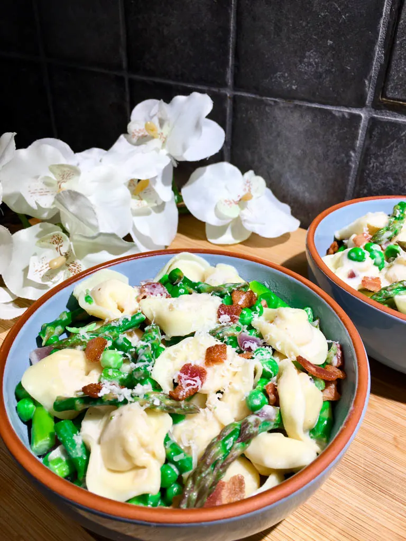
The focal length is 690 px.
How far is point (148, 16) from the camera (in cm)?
48.8
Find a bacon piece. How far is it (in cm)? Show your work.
Position in the image: (321, 370)
Edge pixels: (296, 360), (344, 378)
Size in the image = sqrt((344 - 296)^2 + (378 - 360)^2) = 51 px
Real size: about 2.3 cm
Distance from the camera = focal length * real size / size in the image = 690 * 2.3 / 51 = 31.1 cm
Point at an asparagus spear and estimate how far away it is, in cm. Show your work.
Position in the image: (114, 401)
Edge pixels: (54, 402), (197, 406)
Size in the image = sqrt((197 - 54)^2 + (406 - 402)^2) = 143 px
Real size: about 6.1 cm
Distance from the camera = focal length * real size / size in the image = 690 * 6.1 / 143 = 29.4 cm
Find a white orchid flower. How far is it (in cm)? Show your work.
Position in the image: (235, 205)
Edge pixels: (185, 184), (296, 229)
Size in the image = sqrt((296 - 185)^2 + (229 - 184)^2) = 120 px
Real size: about 8.1 cm
Distance from the camera = focal length * real size / size in the image = 690 * 8.1 / 120 = 46.6 cm
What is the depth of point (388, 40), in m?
0.40
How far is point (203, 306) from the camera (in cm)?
33.9
